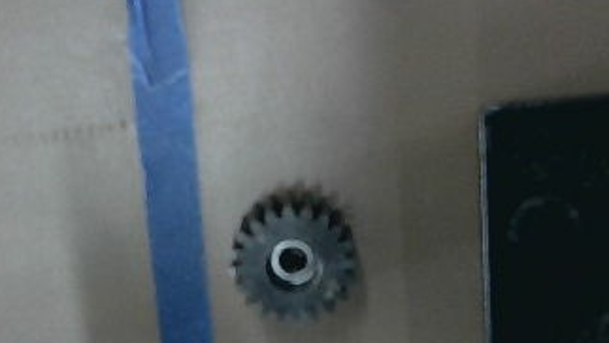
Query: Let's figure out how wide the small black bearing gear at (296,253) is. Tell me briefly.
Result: 21mm wide.
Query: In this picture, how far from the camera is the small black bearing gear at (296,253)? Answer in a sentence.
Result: It's about 153mm away.
